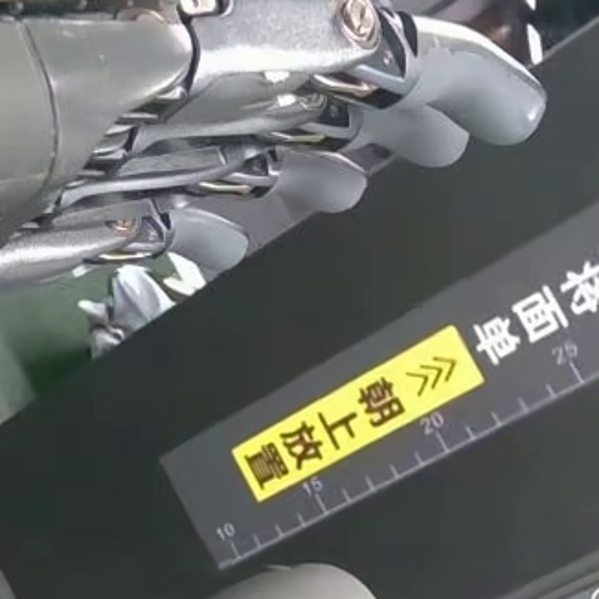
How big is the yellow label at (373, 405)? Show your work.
Actual size ≈ 9.7 cm
Edges: (245, 477), (468, 353)
Apparent size = √((468 - 245)² + (477 - 353)²) = 255 px
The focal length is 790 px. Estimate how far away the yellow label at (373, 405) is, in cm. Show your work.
Distance from the camera = focal length · actual size / apparent size = 790 · 9.7 / 255 = 30.1 cm
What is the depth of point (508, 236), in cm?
26.6
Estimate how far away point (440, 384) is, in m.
0.278
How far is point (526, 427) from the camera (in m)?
0.270
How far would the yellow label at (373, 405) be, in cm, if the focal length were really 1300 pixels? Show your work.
Distance from the camera = focal length · actual size / apparent size = 1300 · 9.7 / 255 = 49.5 cm
